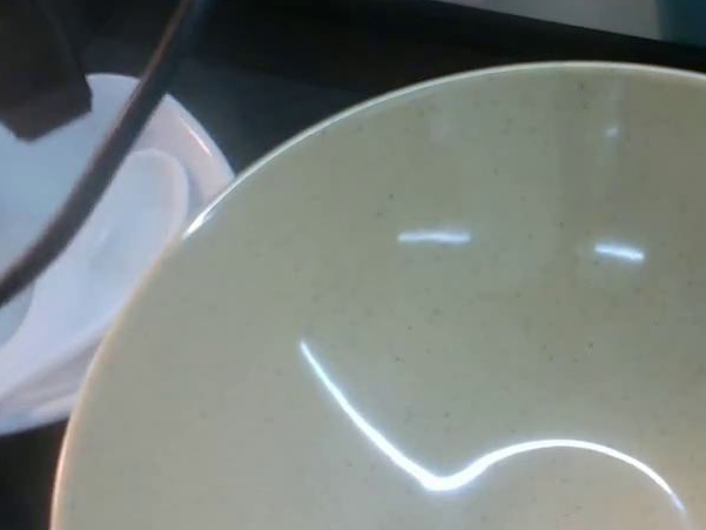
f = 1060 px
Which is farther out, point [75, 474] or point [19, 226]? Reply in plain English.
Point [19, 226] is further away.
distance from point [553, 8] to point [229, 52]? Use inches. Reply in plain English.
I get 5.0 inches.
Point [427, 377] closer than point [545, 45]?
yes
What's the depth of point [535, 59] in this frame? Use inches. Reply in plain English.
About 15.4 inches from the camera.
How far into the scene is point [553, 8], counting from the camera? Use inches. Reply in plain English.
It's about 16.2 inches away.
